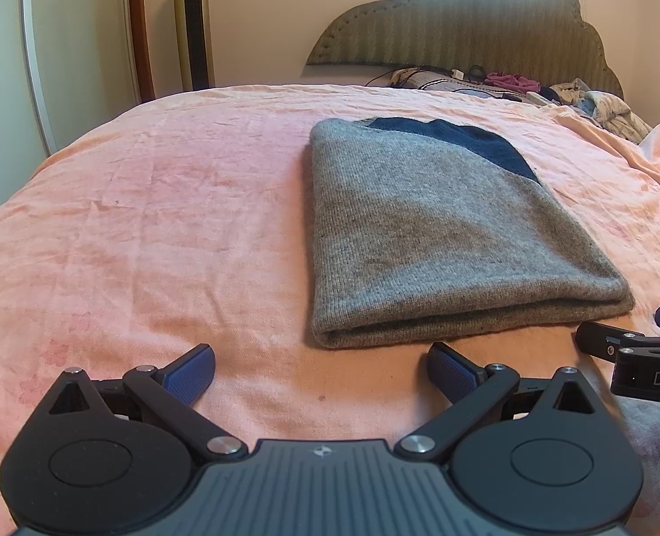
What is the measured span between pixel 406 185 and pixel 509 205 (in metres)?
0.085

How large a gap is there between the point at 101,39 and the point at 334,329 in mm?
1372

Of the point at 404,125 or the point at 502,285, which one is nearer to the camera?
the point at 502,285

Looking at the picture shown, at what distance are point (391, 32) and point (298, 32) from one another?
40.1 centimetres

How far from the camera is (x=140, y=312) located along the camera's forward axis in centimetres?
15.8

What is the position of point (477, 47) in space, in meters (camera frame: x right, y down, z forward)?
(0.709, -1.045, 1.192)

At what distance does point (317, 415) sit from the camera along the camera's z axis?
4.91 inches

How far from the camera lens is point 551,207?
8.06 inches

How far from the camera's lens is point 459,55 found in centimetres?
122.4

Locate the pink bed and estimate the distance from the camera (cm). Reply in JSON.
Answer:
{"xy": [150, 205], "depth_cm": 24.6}

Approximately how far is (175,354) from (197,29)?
1270 millimetres

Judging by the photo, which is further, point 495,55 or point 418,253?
point 495,55

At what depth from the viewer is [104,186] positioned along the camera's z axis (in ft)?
0.912

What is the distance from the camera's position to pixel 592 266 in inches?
6.81

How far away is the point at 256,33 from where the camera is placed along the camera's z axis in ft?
3.664

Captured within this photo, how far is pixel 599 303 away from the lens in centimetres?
15.6

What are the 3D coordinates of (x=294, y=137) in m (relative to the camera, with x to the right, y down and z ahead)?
(-0.042, -0.156, 0.372)

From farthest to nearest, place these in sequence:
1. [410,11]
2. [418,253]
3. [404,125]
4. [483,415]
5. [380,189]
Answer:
[410,11] → [404,125] → [380,189] → [418,253] → [483,415]
